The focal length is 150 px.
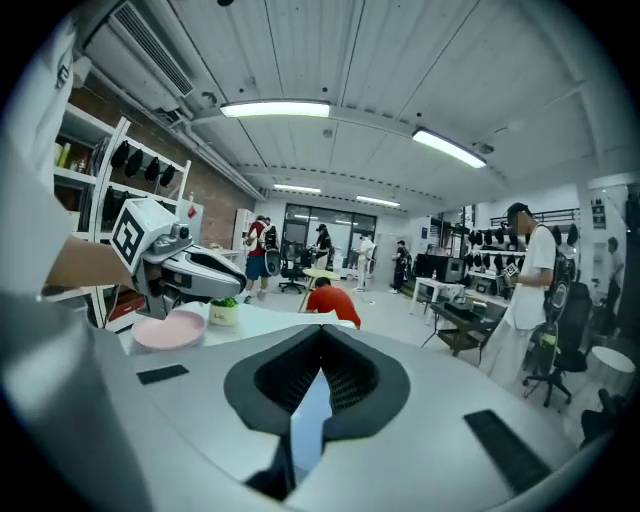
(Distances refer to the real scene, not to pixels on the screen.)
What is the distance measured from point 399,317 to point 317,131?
3549 mm

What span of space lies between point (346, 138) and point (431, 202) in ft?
10.121

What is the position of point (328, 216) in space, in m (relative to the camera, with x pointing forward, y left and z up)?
(4.772, -0.231, 1.071)

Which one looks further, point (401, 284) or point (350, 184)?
point (401, 284)

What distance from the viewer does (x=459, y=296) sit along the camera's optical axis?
221.7cm

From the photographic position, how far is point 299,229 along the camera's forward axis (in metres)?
4.805

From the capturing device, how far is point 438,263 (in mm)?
2405

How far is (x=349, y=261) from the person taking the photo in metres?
4.867

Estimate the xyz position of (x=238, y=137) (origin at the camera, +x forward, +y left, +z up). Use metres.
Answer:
(2.212, 1.521, 2.070)

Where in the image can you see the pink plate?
(169, 330)

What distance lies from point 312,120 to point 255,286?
3.362 metres

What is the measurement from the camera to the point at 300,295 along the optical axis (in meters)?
3.206

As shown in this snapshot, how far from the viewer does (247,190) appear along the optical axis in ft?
13.668

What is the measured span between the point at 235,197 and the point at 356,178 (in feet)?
11.011

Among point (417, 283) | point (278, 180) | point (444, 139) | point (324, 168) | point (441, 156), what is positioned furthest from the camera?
point (278, 180)

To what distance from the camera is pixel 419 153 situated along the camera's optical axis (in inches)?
79.61

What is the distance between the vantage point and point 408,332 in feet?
6.631

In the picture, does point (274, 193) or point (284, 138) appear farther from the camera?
point (274, 193)
